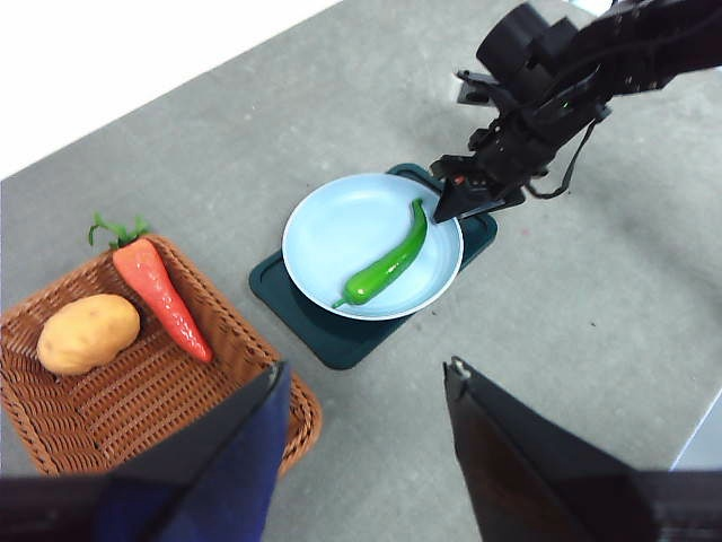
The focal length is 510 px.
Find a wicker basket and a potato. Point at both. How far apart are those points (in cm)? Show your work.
Wicker basket: pixel (79, 424), depth ≈ 46.5 cm
Potato: pixel (86, 333), depth ≈ 46.4 cm
Gap in the image plane ≈ 8.2 cm
Depth gap = 46.5 - 46.4 = 0.1 cm
Straight-line distance = sqrt(gap in the image plane^2 + depth gap^2) = sqrt(8.2^2 + 0.1^2) = 8.2 cm
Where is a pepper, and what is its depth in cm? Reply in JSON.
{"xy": [372, 279], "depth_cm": 54.2}
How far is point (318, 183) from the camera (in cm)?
65.3
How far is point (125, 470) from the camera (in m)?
0.08
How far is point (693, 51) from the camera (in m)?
0.35
